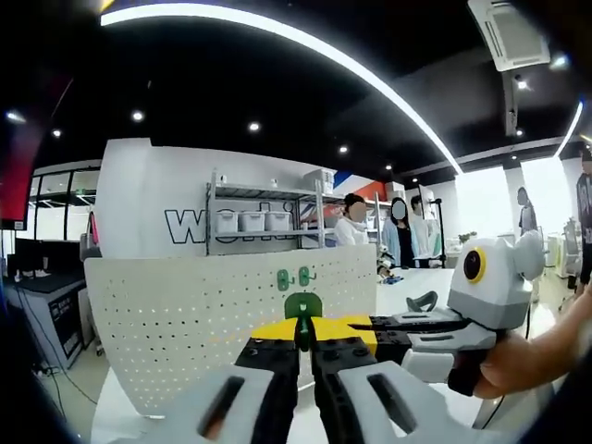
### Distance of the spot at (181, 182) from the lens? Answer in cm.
Maybe 228.9 cm.

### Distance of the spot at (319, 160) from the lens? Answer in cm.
Maybe 364.6 cm.

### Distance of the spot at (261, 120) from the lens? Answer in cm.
Maybe 256.3 cm.

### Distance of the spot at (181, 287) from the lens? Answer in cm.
Maybe 27.5 cm.

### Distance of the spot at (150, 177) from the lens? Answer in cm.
Maybe 201.4 cm.

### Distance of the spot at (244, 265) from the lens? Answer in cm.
Maybe 34.3 cm.

